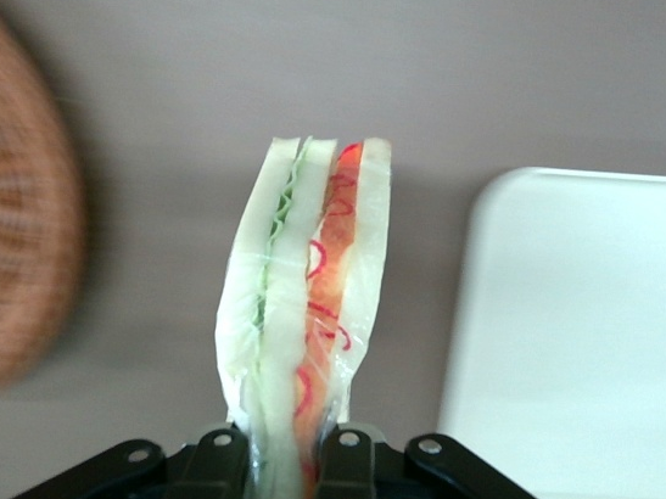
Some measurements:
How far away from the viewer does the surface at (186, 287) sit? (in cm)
about 31.7 centimetres
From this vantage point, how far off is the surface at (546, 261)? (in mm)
about 309 millimetres
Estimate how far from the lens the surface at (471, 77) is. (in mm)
about 279 millimetres
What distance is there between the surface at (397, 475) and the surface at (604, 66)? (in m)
about 0.272 metres
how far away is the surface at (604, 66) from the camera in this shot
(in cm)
about 27.7 centimetres
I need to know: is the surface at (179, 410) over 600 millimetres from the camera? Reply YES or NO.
NO
